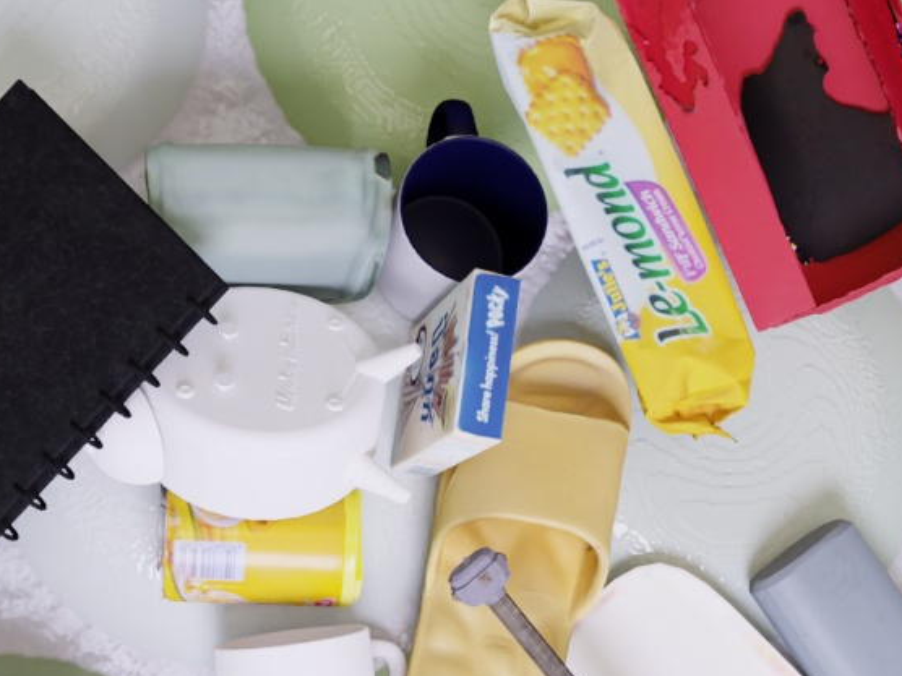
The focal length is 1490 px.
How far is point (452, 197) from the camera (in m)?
0.766
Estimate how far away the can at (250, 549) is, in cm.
78.1
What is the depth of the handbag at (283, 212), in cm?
77.7
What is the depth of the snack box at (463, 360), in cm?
77.0
